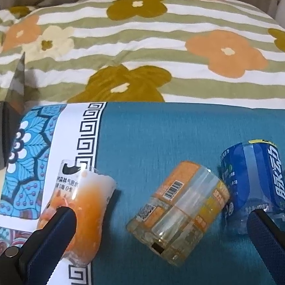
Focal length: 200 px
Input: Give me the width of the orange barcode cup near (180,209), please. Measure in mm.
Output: 53mm.
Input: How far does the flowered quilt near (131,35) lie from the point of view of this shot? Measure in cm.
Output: 63.6cm.
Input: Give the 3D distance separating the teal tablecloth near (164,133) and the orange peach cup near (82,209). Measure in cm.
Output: 13.6cm.
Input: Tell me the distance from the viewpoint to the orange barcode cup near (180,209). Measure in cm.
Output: 15.0cm.
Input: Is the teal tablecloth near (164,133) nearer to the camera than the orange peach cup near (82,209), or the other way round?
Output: The orange peach cup.
